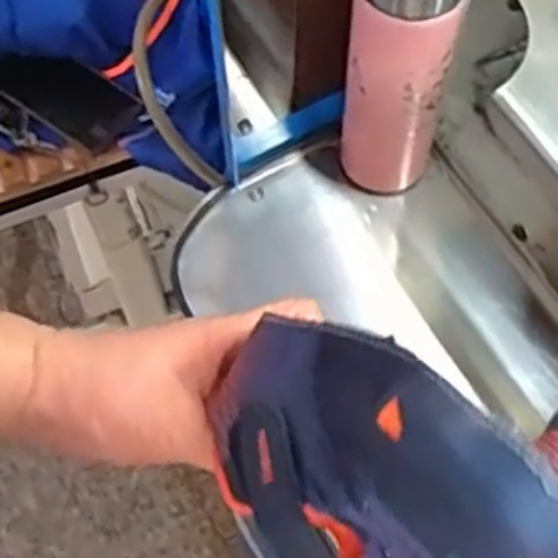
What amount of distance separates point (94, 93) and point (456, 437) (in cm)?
80.9

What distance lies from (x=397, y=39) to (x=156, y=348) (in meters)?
0.234

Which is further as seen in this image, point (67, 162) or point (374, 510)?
point (67, 162)

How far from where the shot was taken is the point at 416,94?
22.83 inches

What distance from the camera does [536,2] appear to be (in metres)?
0.543

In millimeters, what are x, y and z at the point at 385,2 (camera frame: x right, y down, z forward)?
(59, -154, 524)

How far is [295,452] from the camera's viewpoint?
37.1cm

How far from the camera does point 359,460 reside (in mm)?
348

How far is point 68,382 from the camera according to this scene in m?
0.416

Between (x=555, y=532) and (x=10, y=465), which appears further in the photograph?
(x=10, y=465)

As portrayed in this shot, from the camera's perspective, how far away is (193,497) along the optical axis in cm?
138.3

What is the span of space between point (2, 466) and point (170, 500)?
0.853 feet

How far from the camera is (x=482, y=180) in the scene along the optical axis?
696mm

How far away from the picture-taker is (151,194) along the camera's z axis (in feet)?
4.069

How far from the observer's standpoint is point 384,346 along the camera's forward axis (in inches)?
13.24

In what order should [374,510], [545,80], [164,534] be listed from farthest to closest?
[164,534] > [545,80] > [374,510]

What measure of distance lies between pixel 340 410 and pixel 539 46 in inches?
11.25

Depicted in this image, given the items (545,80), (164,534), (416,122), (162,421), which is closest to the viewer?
(162,421)

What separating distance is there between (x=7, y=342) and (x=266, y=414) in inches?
4.91

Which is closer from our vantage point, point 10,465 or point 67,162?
point 67,162

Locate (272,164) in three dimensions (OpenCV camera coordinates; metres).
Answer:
(-0.005, -0.084, 0.697)

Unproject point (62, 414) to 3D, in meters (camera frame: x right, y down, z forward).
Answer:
(-0.093, 0.058, 0.421)

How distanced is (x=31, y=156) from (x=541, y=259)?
1.779 feet
